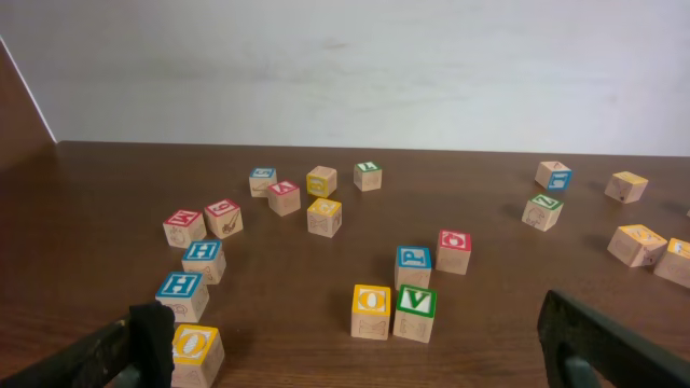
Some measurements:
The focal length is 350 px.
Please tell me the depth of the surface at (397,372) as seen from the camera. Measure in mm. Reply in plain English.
The z-distance from the camera to the surface at (397,372) is 260 millimeters.
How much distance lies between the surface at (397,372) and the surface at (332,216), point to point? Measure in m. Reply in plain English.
The real-world distance between the surface at (397,372) and the surface at (332,216) is approximately 0.175 meters.
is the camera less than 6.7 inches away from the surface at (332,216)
no
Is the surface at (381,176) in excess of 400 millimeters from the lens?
yes
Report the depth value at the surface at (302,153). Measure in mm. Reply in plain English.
The distance between the lens and the surface at (302,153) is 602 millimeters.
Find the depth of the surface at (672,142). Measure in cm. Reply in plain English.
The camera sees the surface at (672,142) at a depth of 59.3 centimeters.
